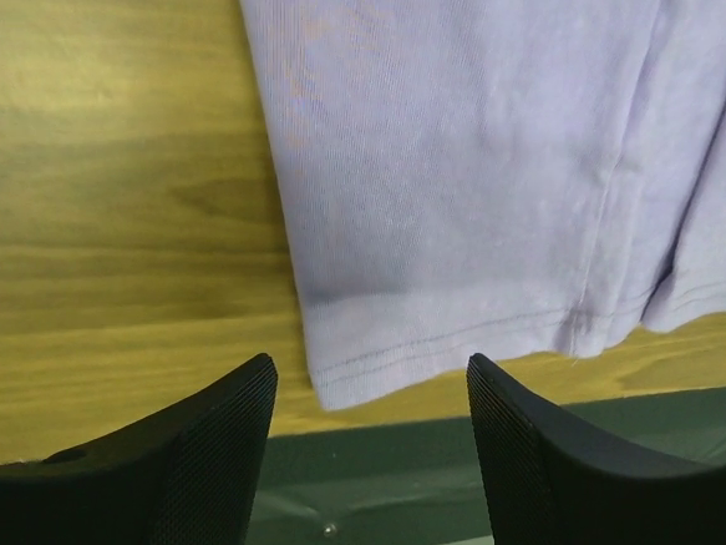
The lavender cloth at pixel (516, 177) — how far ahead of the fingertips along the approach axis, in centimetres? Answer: 5.1
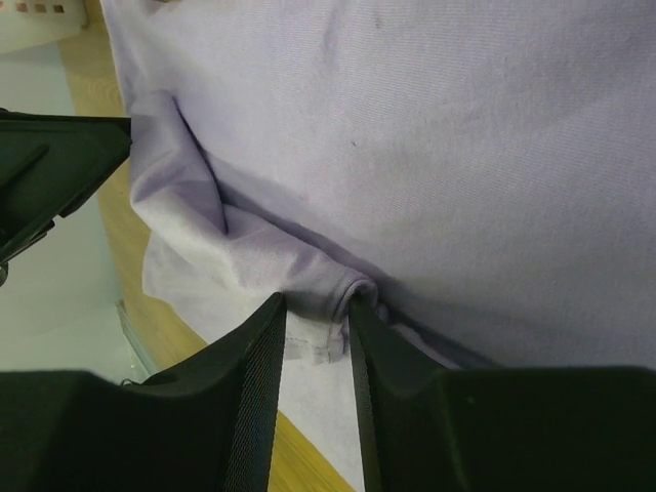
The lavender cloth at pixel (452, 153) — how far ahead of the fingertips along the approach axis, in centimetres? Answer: 1.1
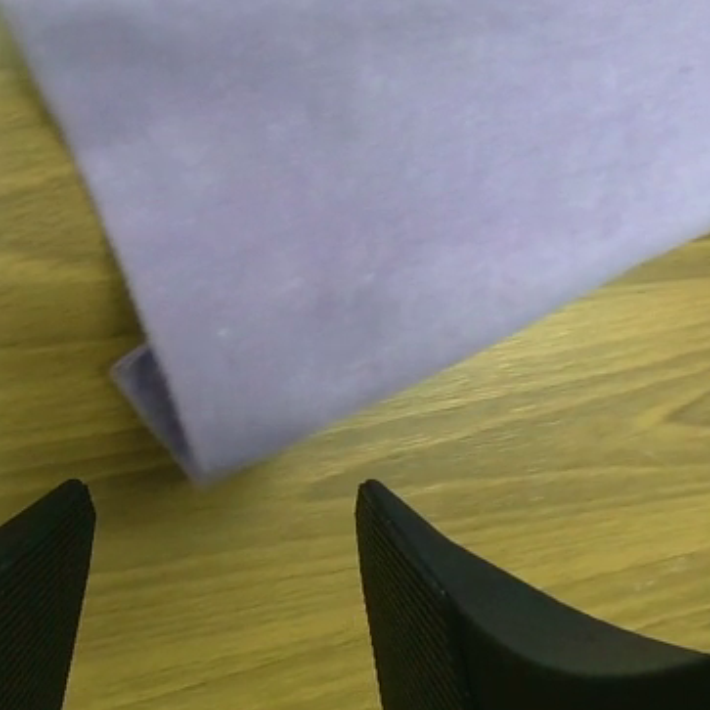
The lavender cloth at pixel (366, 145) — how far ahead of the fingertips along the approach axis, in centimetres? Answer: 5.3
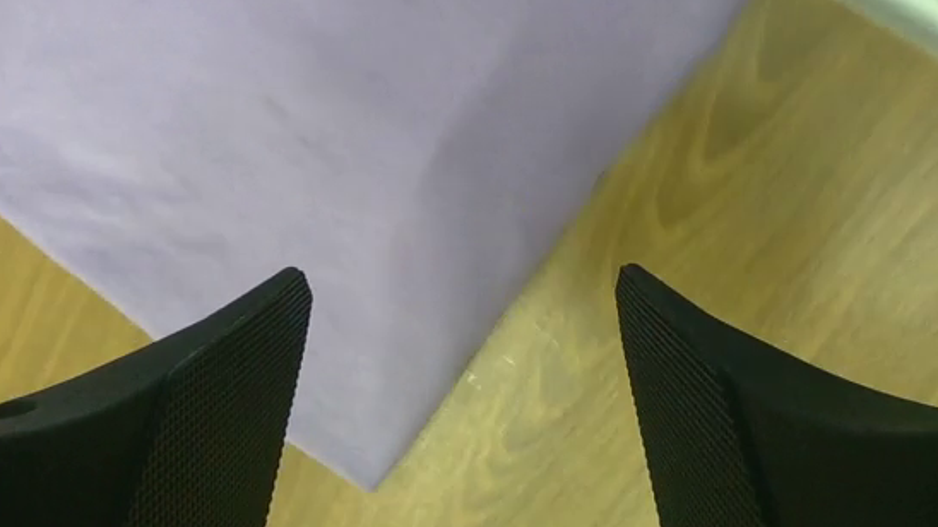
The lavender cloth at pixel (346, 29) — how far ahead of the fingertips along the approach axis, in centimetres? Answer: 11.5
